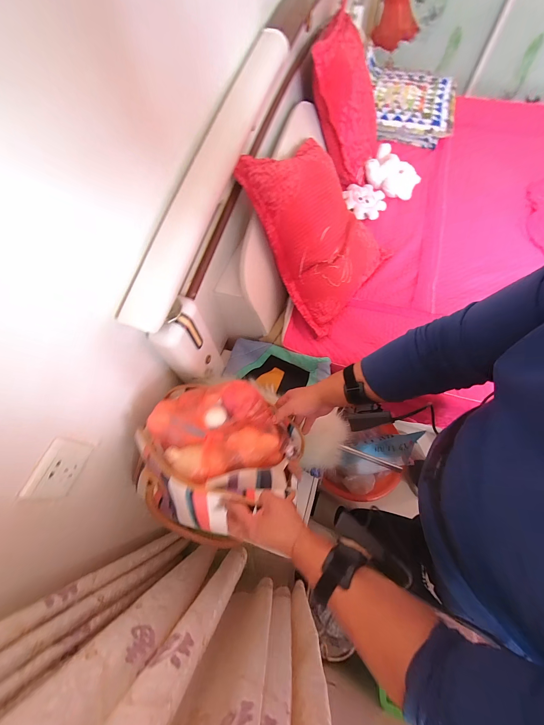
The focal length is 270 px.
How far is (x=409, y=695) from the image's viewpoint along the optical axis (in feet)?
0.80

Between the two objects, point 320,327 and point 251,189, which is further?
point 320,327

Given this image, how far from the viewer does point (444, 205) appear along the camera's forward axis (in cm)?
112.5

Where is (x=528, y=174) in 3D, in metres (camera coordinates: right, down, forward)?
(1.164, -0.856, 1.229)

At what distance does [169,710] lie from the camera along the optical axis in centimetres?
30.3

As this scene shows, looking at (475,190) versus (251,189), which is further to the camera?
(475,190)

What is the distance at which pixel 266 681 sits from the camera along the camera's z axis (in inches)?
17.46

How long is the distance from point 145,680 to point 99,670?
0.06m

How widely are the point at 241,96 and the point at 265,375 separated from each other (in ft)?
2.64

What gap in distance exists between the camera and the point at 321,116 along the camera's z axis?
920 mm

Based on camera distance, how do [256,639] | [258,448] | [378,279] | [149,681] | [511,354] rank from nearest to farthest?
[511,354] < [149,681] < [258,448] < [256,639] < [378,279]

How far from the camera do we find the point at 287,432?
0.56 m

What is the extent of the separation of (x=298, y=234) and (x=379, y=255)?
1.319 ft

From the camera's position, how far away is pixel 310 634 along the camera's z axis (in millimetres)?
624

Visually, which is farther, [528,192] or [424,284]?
[528,192]

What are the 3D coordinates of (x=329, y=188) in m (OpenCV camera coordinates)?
(0.158, -0.482, 0.750)

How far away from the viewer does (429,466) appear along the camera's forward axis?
1.203 feet

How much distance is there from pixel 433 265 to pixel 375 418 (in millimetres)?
808

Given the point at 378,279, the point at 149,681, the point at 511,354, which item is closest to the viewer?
the point at 511,354

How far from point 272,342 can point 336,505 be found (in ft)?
2.33

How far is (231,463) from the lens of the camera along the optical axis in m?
0.47

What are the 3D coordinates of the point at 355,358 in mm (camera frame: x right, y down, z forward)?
(229, -10, 742)

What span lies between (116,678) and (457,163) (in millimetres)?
1948
